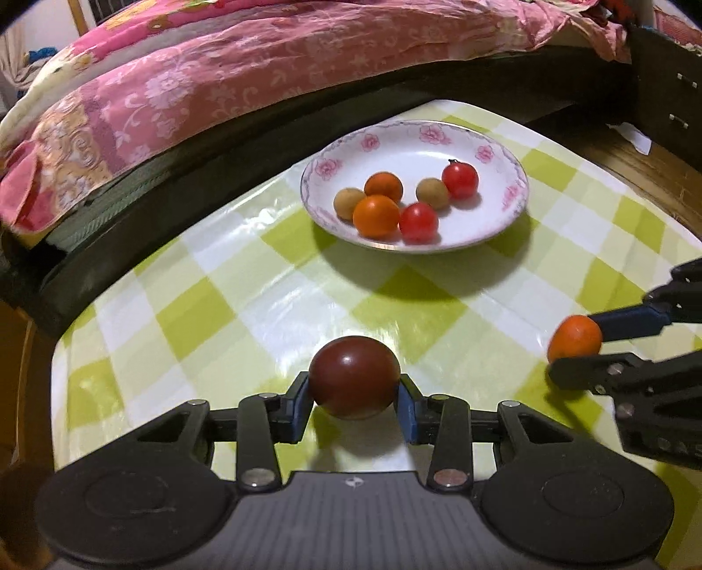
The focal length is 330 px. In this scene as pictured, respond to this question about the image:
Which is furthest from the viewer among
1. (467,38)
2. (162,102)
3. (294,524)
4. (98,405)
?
(467,38)

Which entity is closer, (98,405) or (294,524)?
(294,524)

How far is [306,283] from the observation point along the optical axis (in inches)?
9.00

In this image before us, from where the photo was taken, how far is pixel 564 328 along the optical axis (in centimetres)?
14.3

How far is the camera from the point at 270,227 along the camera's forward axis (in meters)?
0.267

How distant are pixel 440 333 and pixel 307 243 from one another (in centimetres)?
12.5

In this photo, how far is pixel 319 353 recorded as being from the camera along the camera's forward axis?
13.5cm

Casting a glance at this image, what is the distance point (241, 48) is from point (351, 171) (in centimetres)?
16.8

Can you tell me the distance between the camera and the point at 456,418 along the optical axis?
0.282ft

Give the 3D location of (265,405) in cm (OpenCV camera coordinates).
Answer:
(-2.9, 3.4, 10.2)

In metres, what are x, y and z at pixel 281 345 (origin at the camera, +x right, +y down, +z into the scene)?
(-0.045, 0.027, 0.201)

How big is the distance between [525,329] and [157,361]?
25.2 cm

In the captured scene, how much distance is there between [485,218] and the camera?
0.229 metres

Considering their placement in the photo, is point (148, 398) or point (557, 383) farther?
point (148, 398)

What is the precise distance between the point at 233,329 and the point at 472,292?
16.2cm

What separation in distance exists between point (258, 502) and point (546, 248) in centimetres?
24.5

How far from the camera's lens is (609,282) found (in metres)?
0.187

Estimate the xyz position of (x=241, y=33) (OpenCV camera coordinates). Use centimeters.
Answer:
(-10.8, -26.2, 22.1)

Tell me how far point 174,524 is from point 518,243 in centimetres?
25.3

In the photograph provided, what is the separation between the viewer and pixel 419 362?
0.183 meters

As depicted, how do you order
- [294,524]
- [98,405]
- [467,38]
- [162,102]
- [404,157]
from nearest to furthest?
[294,524], [98,405], [162,102], [404,157], [467,38]

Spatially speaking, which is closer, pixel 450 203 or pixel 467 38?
pixel 450 203

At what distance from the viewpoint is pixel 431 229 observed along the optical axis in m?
0.212
